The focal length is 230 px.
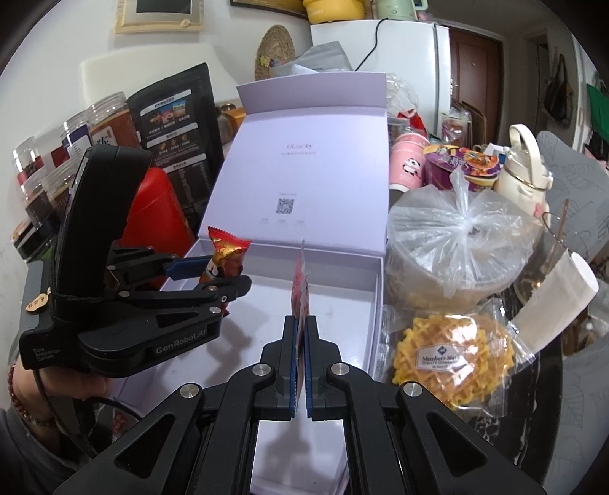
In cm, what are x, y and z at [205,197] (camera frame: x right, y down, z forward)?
(-14.2, -9.4, 32.7)

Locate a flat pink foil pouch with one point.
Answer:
(301,289)

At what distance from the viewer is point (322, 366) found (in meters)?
0.084

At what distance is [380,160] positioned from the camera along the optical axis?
24.1cm

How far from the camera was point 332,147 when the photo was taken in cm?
26.2

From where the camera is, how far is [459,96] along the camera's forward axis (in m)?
2.121

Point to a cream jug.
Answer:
(523, 171)

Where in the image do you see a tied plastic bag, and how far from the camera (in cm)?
(461, 244), 16.2 cm

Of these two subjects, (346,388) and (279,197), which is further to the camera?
(279,197)

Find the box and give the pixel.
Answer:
(375,297)

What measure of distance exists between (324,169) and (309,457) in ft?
0.947

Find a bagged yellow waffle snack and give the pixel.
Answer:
(453, 354)

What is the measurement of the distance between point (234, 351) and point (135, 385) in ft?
0.438

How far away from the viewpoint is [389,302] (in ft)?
0.717

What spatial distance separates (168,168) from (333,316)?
30.3cm

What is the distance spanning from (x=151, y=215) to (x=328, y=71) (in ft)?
1.328

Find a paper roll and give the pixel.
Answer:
(556,301)

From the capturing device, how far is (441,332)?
16.0cm

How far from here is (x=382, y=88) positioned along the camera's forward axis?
0.240 metres

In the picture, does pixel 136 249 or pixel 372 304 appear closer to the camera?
pixel 136 249

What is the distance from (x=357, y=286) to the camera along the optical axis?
25.3 centimetres

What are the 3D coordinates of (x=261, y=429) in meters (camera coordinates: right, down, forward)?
(-0.033, 0.146, 0.162)

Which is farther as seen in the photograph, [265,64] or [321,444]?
[265,64]
